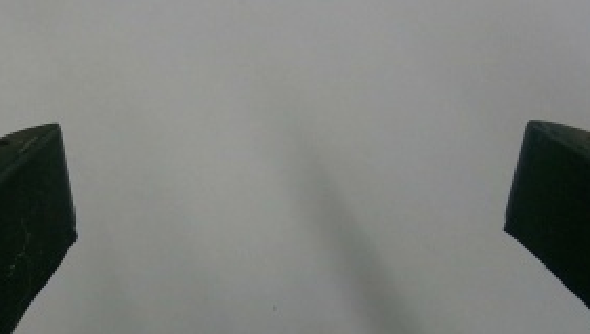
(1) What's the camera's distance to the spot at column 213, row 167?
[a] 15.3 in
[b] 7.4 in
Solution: b
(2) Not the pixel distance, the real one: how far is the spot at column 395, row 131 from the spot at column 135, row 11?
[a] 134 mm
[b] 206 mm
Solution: a
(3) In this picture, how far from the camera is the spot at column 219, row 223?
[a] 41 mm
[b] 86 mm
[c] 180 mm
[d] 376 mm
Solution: c
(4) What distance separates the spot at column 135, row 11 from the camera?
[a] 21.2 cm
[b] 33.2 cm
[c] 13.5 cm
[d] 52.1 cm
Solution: a
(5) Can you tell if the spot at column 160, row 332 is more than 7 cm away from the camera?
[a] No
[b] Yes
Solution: b
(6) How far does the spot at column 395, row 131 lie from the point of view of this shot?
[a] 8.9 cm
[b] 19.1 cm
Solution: b
